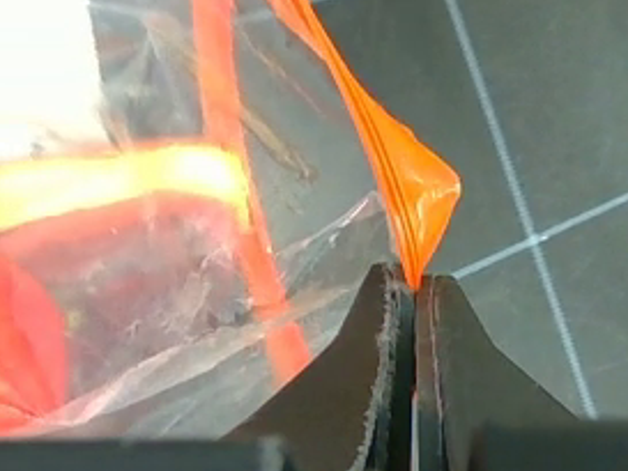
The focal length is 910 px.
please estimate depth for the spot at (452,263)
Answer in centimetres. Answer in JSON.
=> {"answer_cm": 32.1}
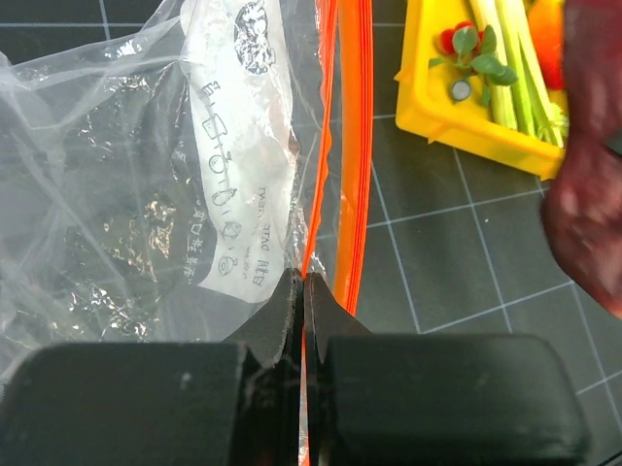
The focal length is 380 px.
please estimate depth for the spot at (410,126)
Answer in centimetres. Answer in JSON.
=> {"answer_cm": 37.8}
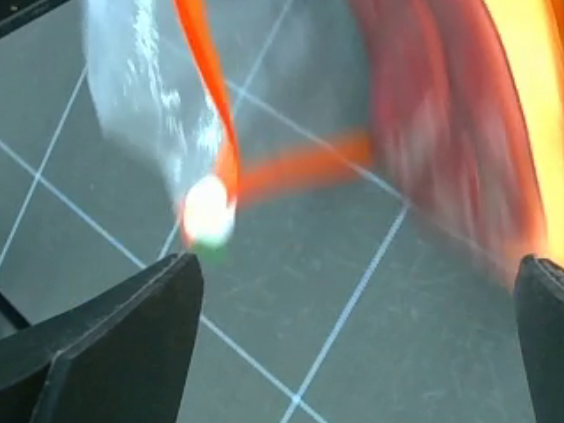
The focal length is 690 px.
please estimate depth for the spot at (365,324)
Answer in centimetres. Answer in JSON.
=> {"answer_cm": 30.9}
